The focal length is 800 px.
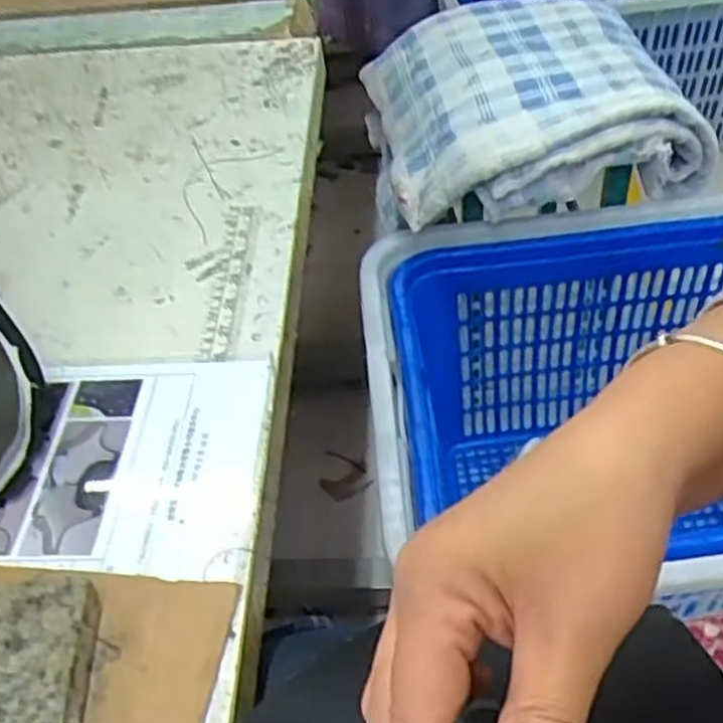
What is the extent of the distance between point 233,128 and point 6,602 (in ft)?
1.471

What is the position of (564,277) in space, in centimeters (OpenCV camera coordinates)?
(29.3, -12.0, 114.0)

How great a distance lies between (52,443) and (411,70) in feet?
3.030

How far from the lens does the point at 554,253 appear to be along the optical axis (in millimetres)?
1119

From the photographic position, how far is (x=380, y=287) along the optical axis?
3.586 ft

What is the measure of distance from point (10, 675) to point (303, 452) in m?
1.007

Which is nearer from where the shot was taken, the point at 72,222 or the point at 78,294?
the point at 78,294

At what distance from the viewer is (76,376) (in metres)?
0.513

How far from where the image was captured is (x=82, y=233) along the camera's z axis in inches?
24.33

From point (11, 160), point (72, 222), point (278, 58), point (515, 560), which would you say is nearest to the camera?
point (515, 560)

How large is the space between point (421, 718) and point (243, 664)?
0.191 metres

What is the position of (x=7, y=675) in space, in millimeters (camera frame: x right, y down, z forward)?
(-154, 137, 352)

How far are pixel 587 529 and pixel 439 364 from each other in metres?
1.024

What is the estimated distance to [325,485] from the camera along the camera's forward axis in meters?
1.332

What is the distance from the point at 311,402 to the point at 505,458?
1.164 ft

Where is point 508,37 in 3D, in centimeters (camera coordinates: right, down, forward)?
(21.8, -47.7, 119.6)

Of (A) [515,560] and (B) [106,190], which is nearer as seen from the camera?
(A) [515,560]

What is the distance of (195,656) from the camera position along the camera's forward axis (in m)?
0.376

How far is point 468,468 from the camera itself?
1.310m

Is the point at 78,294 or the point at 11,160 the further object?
the point at 11,160

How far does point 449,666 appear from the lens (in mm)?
213

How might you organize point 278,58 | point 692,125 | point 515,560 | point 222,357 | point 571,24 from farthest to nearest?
point 571,24 > point 692,125 > point 278,58 > point 222,357 > point 515,560

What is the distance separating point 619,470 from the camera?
0.229 metres
